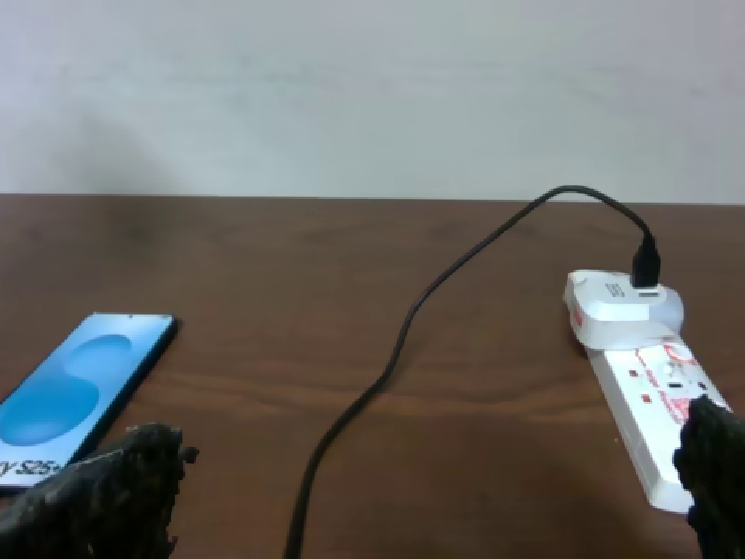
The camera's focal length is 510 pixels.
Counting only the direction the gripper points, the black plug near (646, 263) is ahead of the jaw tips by 10 in.
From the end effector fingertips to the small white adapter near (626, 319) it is 11 in.
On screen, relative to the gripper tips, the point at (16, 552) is lower.
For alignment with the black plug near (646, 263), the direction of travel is right.
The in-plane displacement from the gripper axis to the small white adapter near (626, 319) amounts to 5 in to the right and 4 in down.
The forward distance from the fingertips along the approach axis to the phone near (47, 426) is 6 in.
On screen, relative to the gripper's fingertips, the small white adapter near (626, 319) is higher.
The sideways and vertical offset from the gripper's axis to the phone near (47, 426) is 9 in to the left and 5 in down.
